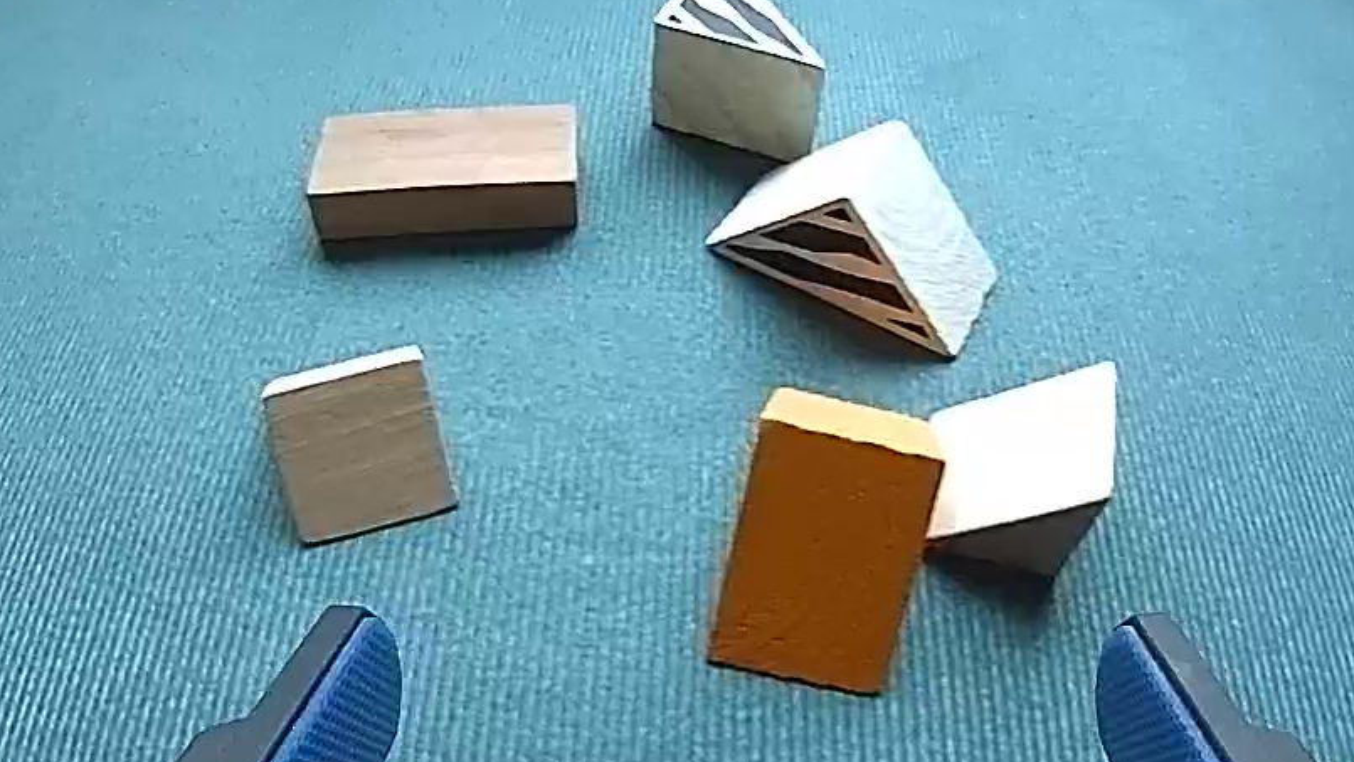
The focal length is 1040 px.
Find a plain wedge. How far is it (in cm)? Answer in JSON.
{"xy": [1031, 465], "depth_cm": 17.1}
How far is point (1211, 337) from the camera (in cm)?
22.0
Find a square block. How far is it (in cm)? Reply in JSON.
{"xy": [359, 444], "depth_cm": 17.0}
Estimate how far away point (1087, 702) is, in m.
0.161
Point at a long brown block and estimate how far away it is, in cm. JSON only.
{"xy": [443, 170], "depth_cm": 21.4}
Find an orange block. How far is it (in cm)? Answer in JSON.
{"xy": [826, 540], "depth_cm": 15.9}
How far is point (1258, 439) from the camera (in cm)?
20.1
